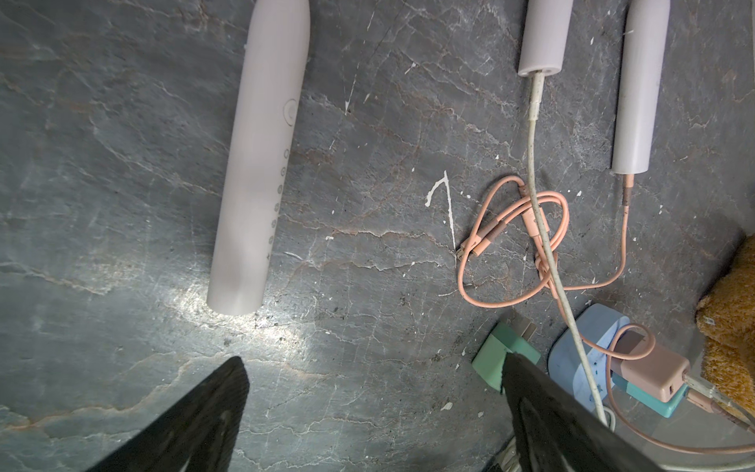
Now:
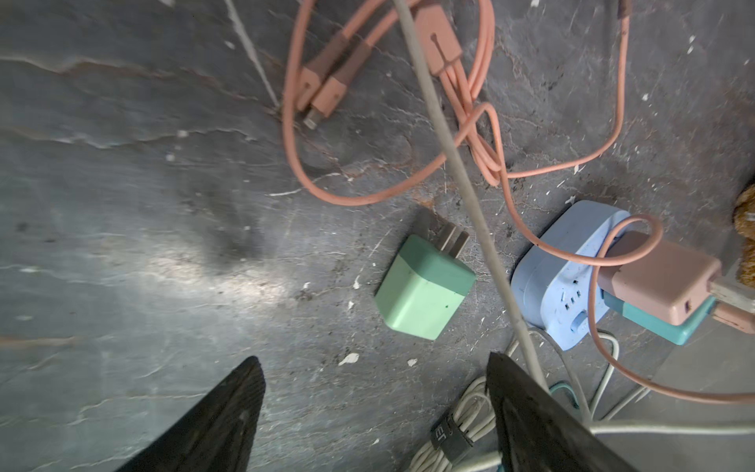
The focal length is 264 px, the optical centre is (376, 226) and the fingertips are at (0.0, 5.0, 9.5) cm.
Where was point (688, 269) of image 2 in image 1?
[670, 364]
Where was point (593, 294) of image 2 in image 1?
[608, 374]
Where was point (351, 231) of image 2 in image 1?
[469, 318]
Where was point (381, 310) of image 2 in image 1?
[474, 372]
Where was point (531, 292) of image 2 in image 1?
[566, 368]
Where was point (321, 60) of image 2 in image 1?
[484, 231]
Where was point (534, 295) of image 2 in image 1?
[569, 371]
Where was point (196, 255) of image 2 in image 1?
[396, 328]
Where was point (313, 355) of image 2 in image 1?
[429, 401]
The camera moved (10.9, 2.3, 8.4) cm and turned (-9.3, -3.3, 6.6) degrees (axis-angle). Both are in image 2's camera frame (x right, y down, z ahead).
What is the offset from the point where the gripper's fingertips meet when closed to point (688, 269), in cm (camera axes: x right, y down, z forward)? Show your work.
In image 1: (670, 364)
Lens distortion: small, but non-square pixels can throw off triangulation
Estimated depth ≈ 15.5 cm
Right of the camera = (x - centre x) · depth / focal length = (688 - 376) · 15.5 / 264 = 18.3 cm
Down from the camera = (y - centre y) · depth / focal length = (269 - 226) · 15.5 / 264 = 2.5 cm
From the fingertips = (right, down, depth) - fingertips = (18.3, 2.5, 15.5) - (0.0, 5.0, 9.5) = (18.3, -2.5, 6.0) cm
Would closing now pinch that exact spot? no
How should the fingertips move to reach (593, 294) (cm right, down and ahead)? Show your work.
In image 1: (608, 374)
Lens distortion: small
With the camera's turn undone = (608, 374) rotated by (9.3, 3.3, -6.6) degrees = (632, 301)
Parallax in x = 632 - 593 = 39 px
Pixels from centre = 632 - 376 = 256 px
Depth = (focal length · move right - pixels from centre · move ahead) / parallax = (264 · 10.9 - 256 · 8.4) / 39 = (2877.6 - 2150.4) / 39 = 727.2 / 39 = 18.6 cm
Right of the camera ≈ 15.3 cm
Down from the camera ≈ 4.6 cm
From the fingertips = (right, down, depth) - fingertips = (15.3, 4.6, 18.6) - (0.0, 5.0, 9.5) = (15.3, -0.4, 9.1) cm
Would closing now pinch that exact spot? no
